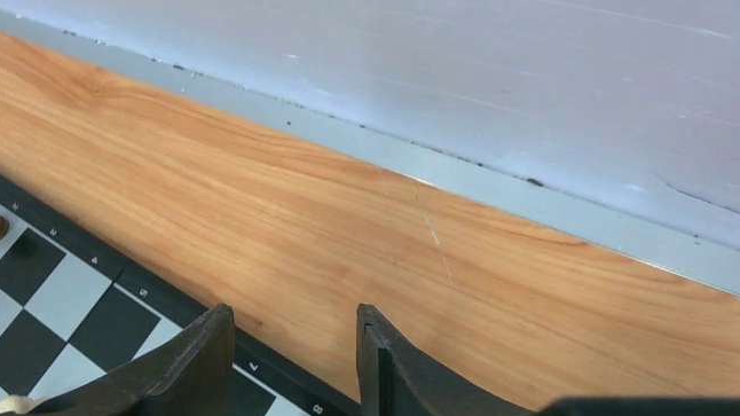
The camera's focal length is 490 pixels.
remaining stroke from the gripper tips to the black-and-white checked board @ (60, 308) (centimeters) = 4.6
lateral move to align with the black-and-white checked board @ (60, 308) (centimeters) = left 11.2
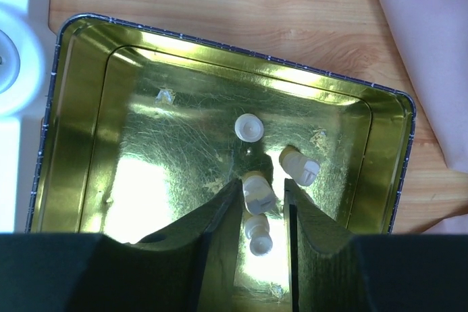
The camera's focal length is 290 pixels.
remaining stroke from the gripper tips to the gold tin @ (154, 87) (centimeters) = 6.0
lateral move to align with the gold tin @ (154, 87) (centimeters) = left 6.7
